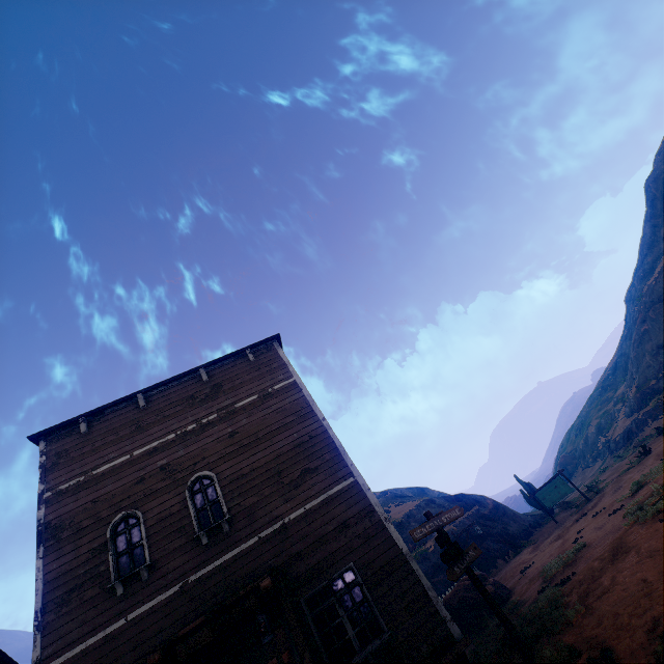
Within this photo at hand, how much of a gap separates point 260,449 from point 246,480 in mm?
955

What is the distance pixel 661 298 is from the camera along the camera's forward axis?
34406 millimetres

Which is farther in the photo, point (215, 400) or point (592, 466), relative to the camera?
point (592, 466)

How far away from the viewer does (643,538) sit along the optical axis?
344 inches

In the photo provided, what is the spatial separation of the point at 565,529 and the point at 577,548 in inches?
301

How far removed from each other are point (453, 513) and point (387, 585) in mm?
2501

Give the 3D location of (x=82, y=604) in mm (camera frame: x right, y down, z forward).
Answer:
(-5754, 6281, 7656)

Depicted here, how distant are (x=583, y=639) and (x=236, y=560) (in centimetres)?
730

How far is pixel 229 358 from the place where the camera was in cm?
1256

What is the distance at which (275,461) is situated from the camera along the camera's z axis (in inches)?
388

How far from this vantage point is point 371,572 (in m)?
7.95

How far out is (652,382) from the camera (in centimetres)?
3366

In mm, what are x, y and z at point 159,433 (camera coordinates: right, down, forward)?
(-5492, 3216, 10555)

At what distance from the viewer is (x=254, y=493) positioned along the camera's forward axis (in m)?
9.23

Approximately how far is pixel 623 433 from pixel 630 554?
116 ft

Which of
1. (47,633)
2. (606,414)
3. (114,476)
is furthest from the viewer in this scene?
(606,414)

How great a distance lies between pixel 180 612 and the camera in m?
7.51

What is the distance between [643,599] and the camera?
607 centimetres

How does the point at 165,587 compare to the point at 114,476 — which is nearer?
the point at 165,587

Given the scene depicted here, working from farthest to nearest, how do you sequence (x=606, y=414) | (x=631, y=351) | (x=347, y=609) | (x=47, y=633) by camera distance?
(x=606, y=414), (x=631, y=351), (x=347, y=609), (x=47, y=633)

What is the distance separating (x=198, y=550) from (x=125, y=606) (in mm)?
1768

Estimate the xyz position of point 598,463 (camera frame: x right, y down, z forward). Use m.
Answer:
(32.11, 15.84, 40.06)
